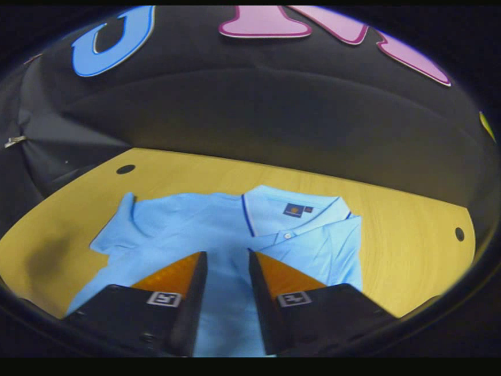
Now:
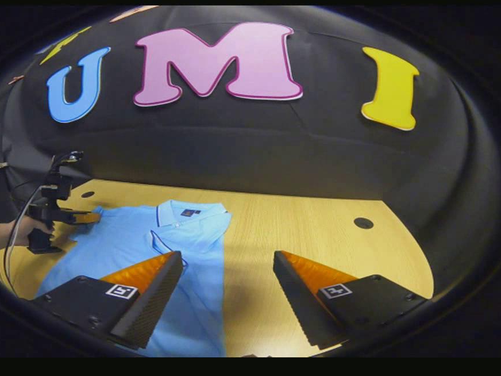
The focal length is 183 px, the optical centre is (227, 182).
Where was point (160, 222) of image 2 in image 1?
[254, 226]
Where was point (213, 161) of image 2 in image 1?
[326, 130]
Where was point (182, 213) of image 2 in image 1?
[286, 210]
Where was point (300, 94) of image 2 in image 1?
out of view
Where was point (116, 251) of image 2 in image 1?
hidden
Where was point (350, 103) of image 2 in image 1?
out of view
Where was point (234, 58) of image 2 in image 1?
out of view
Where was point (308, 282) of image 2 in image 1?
on the gripper
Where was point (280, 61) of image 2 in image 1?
out of view
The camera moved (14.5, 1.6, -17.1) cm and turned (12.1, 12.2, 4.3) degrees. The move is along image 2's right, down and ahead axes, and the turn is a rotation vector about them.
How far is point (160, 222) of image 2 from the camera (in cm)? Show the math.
In image 1: (254, 226)
Lens distortion: too large to triangulate
Estimated depth ≈ 40.6 cm
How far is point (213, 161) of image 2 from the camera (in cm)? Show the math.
In image 1: (326, 130)
Lens distortion: too large to triangulate
Estimated depth ≈ 50.4 cm
